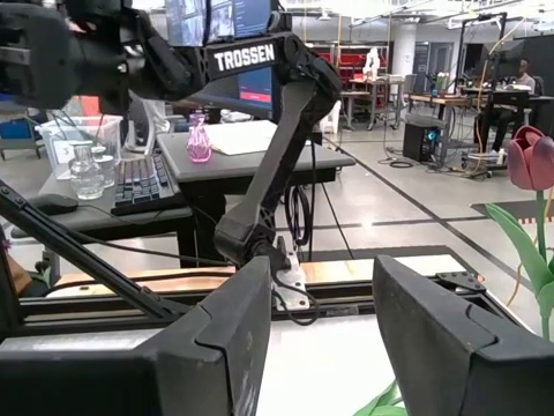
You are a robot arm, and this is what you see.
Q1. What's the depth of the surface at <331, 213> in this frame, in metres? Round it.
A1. approx. 3.34 metres

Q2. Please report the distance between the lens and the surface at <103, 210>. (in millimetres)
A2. approx. 856 millimetres

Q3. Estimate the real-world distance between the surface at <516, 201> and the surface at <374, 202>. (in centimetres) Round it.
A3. approx. 138 centimetres

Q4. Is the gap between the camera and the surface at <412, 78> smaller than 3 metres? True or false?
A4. false

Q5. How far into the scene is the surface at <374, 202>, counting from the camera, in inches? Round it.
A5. approx. 145 inches

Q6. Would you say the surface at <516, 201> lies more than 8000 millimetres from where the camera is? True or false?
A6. false

